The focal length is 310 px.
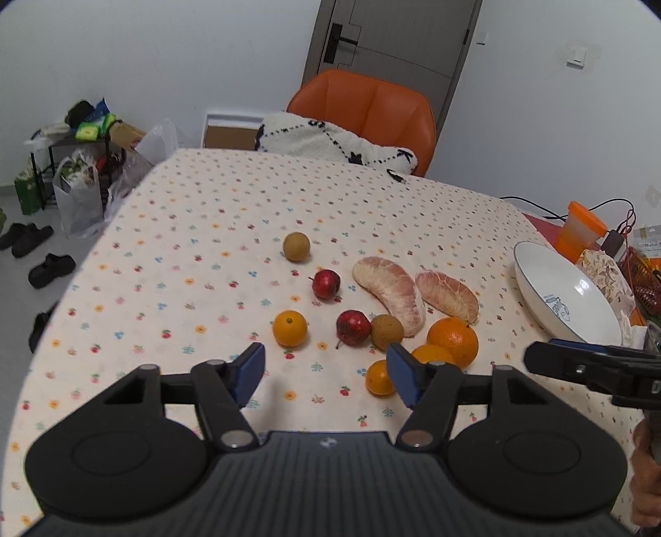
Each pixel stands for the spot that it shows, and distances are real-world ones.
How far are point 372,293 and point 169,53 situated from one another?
1670mm

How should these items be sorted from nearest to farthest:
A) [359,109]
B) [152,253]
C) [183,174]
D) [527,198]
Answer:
[152,253]
[183,174]
[359,109]
[527,198]

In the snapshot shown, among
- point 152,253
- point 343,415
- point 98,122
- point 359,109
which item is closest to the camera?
point 343,415

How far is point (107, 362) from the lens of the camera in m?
0.161

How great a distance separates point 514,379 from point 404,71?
1792 millimetres

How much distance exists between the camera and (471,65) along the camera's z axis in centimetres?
129.7

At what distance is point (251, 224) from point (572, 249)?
577mm

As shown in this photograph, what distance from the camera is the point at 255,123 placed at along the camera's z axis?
146.1 cm

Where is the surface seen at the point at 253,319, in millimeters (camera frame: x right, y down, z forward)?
(-55, 32, 221)

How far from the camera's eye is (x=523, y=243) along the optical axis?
36.1cm

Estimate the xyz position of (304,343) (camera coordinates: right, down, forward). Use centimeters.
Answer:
(-1.7, 4.8, 21.6)

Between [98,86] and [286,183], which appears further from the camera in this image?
[98,86]

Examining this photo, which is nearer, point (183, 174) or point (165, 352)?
point (165, 352)

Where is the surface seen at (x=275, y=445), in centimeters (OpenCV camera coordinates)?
(-1.1, 3.6, 5.7)

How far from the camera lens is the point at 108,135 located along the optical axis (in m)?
1.149

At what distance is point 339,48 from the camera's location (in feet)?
4.175

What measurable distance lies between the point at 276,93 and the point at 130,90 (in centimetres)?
82.6

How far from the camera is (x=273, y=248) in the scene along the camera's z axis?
0.291 meters

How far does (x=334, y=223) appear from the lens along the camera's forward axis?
35.2 centimetres

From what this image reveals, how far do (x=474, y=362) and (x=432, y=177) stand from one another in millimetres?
1743

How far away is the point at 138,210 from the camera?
0.950ft

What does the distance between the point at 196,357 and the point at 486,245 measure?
401 mm

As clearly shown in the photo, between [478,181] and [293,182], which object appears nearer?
[293,182]
